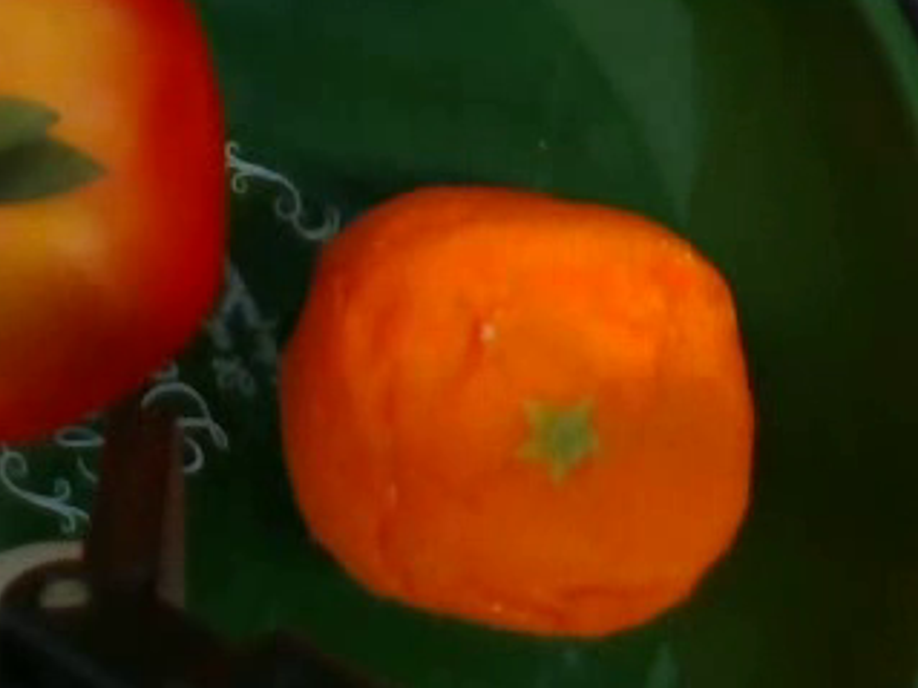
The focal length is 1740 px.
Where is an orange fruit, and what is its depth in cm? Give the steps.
Location: (522, 413)
Endpoints: (483, 624), (554, 201)
Apparent size = √((554 − 483)² + (624 − 201)²) = 429 px
Physical size ≈ 5.1 cm
Depth = focal length × physical size ÷ apparent size = 1740 × 5.1 ÷ 429 = 20.7 cm
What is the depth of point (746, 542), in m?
0.242
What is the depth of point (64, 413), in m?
0.206
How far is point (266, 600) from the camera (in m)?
0.250
